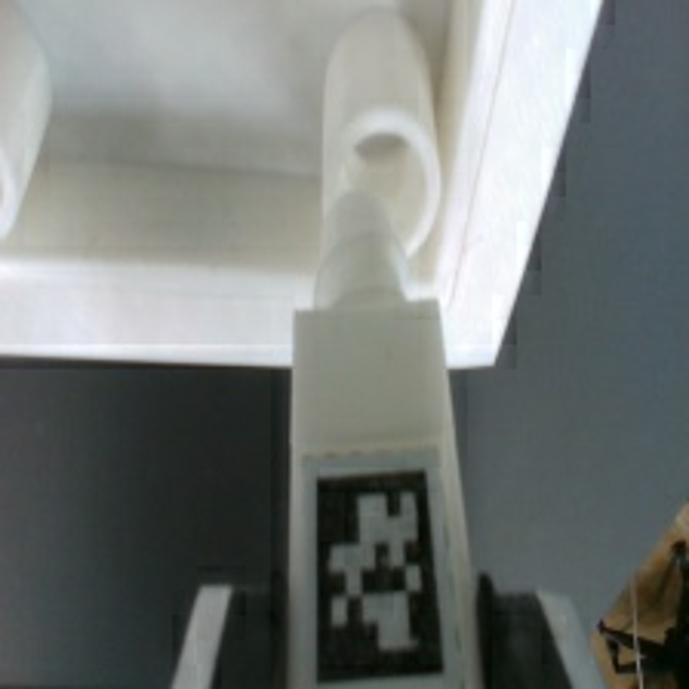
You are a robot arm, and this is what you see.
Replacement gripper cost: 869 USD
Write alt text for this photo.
A gripper holds a white piece with a black-and-white square-patterned marker, its rounded tip at the opening of a white tube.
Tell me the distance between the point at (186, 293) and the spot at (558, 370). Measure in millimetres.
about 164 millimeters
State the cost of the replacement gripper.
The replacement gripper costs 869 USD.
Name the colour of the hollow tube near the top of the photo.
White
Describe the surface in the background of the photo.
A plain dark grey surface
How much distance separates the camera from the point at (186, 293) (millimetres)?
about 149 millimeters
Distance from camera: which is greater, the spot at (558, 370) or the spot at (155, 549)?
the spot at (155, 549)
